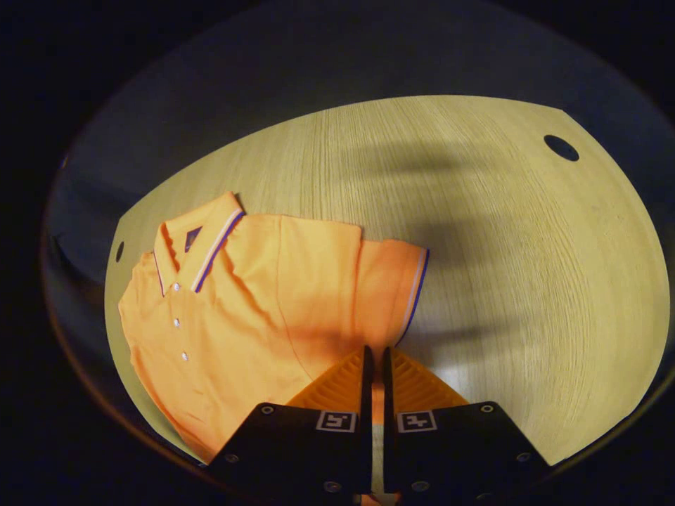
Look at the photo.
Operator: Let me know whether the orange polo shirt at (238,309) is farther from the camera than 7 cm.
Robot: Yes
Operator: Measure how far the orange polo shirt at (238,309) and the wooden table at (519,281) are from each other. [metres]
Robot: About 0.226 m.
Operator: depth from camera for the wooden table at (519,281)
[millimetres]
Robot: Estimated at 126 mm.
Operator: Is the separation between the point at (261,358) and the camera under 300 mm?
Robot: Yes
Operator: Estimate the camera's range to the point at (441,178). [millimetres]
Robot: The camera is 176 mm from the point at (441,178).
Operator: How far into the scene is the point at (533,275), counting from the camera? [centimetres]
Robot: Around 12.4 cm.
